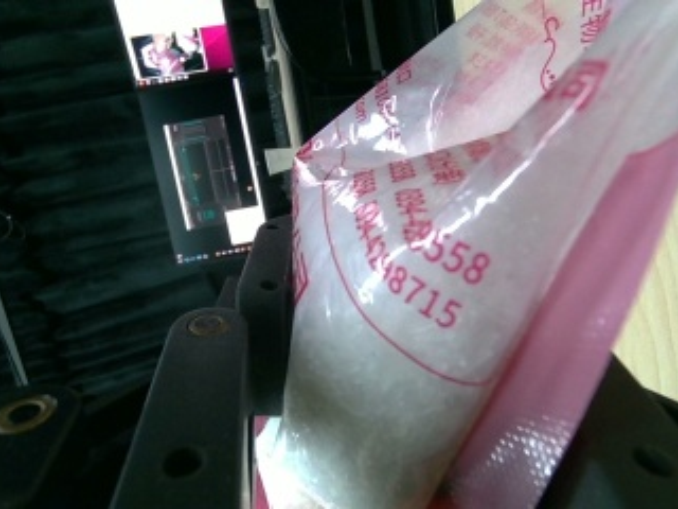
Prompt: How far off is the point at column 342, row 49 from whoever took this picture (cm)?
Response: 128

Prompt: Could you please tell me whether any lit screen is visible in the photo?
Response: Yes, at the upper left.

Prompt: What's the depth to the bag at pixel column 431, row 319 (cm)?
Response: 7

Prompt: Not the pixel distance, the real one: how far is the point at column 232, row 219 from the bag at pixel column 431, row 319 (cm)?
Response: 191

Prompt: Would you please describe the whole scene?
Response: A shiny, translucent plastic package with red and pink printing and pale contents fills much of the view, close to the black parts of a gripper. Behind it on the left are lit screens against a dark, ridged background. A light wood-coloured surface shows along the right side.

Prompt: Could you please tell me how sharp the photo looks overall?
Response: Somewhat soft and grainy.

